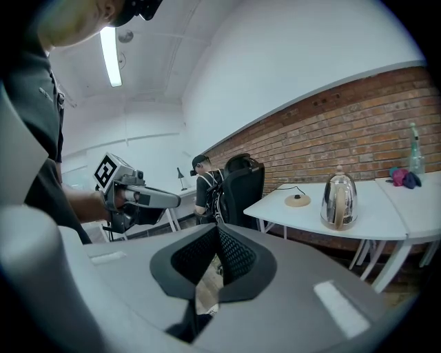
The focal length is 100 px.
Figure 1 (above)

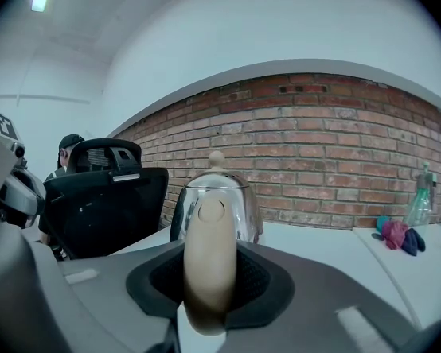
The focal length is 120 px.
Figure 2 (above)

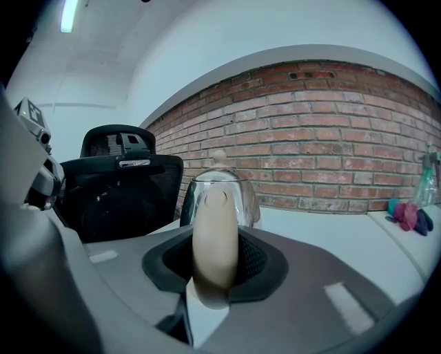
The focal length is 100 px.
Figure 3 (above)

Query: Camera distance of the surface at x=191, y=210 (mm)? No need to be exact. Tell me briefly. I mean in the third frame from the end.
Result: Maybe 2358 millimetres.
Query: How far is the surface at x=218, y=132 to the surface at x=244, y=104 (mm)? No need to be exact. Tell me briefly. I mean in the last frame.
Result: ~207 millimetres
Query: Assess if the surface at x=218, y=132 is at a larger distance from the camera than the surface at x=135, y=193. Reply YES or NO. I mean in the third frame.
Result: YES.
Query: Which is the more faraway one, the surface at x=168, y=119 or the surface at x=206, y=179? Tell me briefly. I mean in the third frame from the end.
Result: The surface at x=168, y=119 is more distant.
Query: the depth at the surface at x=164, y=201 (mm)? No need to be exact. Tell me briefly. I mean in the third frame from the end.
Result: It's roughly 182 millimetres from the lens.
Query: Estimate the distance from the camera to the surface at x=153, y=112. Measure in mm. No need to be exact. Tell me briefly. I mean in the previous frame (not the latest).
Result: Looks like 803 millimetres.
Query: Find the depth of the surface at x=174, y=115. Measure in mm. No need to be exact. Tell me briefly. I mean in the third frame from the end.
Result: I'd estimate 2513 millimetres.
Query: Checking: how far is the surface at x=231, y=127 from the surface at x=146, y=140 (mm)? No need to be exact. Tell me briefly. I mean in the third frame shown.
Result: Close to 418 millimetres.
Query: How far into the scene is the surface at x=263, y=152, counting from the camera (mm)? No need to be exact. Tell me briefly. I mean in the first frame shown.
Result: It's about 1101 millimetres away.
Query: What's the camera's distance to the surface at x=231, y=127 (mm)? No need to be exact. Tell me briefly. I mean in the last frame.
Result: About 538 millimetres from the camera.
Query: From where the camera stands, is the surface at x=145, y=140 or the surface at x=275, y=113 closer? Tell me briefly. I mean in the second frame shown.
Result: The surface at x=275, y=113.
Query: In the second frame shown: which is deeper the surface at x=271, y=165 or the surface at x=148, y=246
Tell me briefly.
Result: The farther one is the surface at x=271, y=165.
